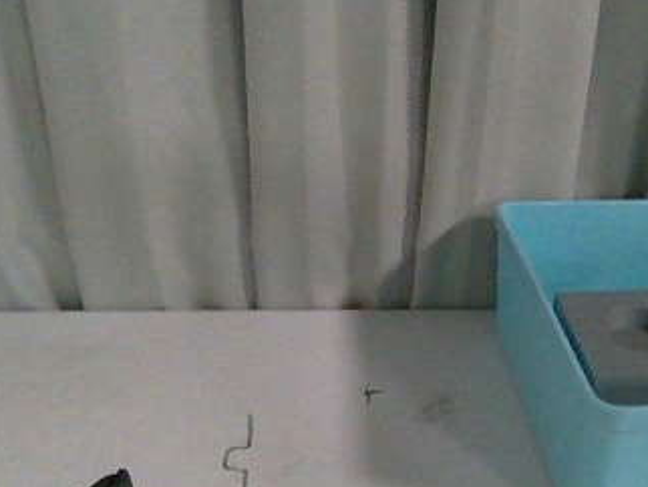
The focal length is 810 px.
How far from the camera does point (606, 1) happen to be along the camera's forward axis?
0.522 meters

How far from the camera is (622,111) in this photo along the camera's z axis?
56.0 centimetres

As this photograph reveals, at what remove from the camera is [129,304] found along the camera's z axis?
634 mm

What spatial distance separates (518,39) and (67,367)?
1.236 feet

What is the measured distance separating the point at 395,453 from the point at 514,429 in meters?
0.080

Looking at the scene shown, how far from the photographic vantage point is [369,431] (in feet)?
1.650

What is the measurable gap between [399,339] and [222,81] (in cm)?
22.1

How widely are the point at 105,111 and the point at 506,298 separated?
0.298 meters

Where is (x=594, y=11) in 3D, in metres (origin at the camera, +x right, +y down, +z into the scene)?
(0.170, -0.146, 0.508)

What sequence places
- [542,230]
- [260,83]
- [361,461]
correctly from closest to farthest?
1. [361,461]
2. [260,83]
3. [542,230]

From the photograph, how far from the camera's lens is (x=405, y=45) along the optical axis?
52.6 cm

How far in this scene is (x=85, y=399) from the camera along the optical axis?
541 millimetres

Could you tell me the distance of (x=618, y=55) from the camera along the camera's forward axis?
1.774ft

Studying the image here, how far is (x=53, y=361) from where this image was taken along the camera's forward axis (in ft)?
1.902

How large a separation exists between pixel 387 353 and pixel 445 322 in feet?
0.202

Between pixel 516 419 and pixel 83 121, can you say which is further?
pixel 83 121

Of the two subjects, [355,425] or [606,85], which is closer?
[355,425]

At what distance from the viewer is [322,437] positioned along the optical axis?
49.9cm

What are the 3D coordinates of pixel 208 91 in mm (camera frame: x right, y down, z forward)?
(-76, -99, 546)

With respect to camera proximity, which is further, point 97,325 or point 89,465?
point 97,325

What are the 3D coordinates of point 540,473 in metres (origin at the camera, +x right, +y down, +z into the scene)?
(0.130, 0.138, 0.464)

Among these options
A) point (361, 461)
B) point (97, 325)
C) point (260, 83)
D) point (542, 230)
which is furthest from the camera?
point (97, 325)

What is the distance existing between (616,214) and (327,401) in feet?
0.807
